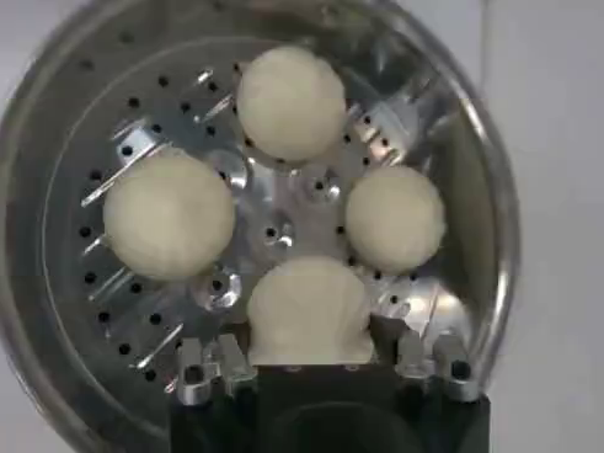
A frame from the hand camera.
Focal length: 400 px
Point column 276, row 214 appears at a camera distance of 11.0 inches.
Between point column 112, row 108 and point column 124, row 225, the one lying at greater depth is point column 112, row 108.
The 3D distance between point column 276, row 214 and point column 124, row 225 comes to 4.1 inches.
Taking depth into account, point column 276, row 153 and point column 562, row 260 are 18.8 inches apart.
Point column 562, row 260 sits 21.6 inches from the camera.
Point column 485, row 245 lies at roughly 10.6 inches from the camera.
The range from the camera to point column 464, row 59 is 21.6 inches.
